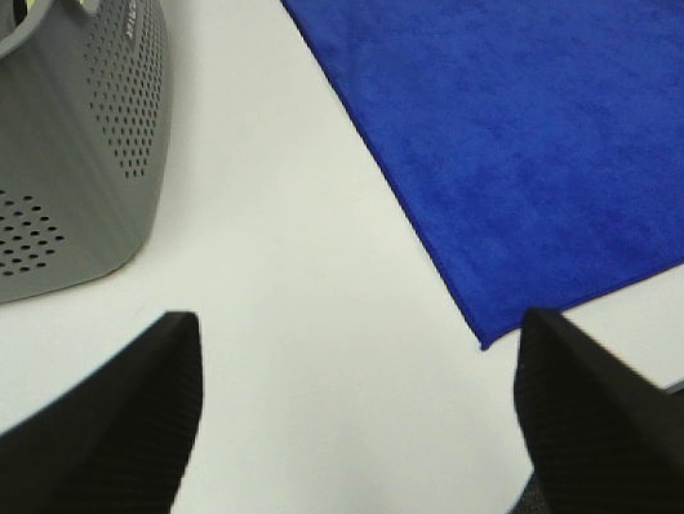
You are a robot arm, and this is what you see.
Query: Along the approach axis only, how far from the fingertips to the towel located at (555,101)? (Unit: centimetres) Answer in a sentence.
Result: Counting only the direction the gripper points, the towel located at (555,101) is ahead of the jaw tips by 40.4 centimetres.
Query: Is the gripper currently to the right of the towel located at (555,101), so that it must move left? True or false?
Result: false
